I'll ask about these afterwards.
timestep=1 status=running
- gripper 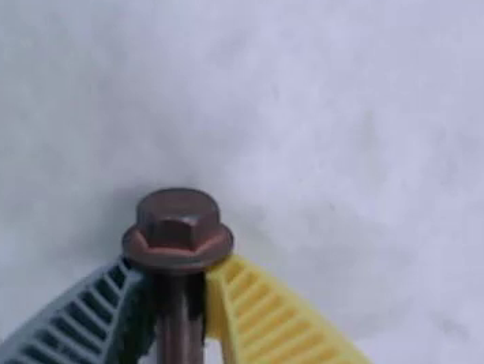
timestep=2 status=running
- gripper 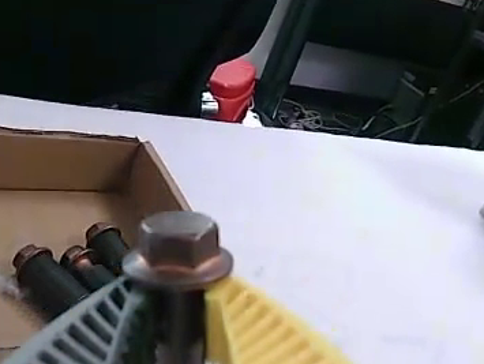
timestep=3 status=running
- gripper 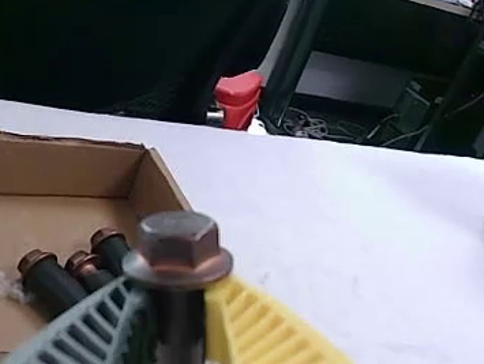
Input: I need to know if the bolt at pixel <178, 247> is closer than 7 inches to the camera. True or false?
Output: True
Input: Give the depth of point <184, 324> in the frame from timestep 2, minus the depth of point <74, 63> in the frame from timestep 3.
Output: -23.4 inches
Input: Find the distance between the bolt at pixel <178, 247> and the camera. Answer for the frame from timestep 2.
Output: About 4.8 inches
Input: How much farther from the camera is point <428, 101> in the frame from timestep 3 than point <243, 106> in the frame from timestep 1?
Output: 93.1 inches
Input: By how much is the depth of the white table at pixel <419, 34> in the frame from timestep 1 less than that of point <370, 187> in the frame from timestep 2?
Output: 17.3 inches
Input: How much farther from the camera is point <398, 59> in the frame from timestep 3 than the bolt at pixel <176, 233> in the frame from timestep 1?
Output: 99.3 inches
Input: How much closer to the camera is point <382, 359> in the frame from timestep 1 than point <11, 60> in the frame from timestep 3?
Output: 21.2 inches
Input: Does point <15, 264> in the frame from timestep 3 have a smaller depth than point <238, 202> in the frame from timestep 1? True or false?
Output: False
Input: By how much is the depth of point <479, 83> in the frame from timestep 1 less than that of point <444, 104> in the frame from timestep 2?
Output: 88.1 inches
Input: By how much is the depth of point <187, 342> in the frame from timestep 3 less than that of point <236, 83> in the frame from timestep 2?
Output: 69.5 inches
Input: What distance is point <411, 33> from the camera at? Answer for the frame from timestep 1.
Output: About 5.2 inches
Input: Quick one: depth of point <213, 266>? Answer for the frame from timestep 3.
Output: About 4.8 inches
